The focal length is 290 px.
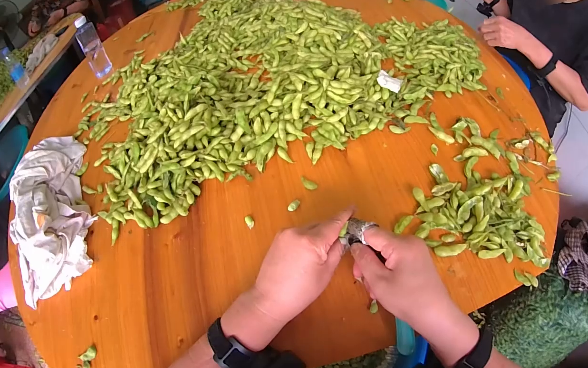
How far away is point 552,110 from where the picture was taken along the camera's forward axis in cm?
60.3

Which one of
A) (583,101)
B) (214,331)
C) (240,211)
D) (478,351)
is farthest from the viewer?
(583,101)

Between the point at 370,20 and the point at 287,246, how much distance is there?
2.135 feet

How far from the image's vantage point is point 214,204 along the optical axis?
40.9cm

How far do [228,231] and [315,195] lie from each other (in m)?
0.130

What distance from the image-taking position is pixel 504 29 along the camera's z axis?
0.486 meters

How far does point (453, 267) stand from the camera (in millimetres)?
328

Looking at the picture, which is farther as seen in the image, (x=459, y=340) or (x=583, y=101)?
(x=583, y=101)

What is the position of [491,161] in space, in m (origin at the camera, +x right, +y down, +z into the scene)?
(0.320, -0.034, 0.398)

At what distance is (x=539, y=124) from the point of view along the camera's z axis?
0.443 m

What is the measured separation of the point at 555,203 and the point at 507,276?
0.188 m

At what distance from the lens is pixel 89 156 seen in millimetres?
478

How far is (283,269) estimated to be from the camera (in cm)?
27.0

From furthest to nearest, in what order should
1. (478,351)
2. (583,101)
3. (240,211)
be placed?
(583,101)
(240,211)
(478,351)

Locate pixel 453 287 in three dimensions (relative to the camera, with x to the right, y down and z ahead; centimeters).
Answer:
(19.8, 13.5, 31.7)

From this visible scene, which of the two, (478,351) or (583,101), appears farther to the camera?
(583,101)

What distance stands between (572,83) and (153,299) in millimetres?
973

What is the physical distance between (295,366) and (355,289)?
0.117m

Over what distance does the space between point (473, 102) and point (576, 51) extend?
0.410 m

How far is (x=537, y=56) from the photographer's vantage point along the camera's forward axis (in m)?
0.474

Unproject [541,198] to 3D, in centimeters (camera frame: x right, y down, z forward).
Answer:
(41.0, 3.0, 35.9)

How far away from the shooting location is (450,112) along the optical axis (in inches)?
18.19
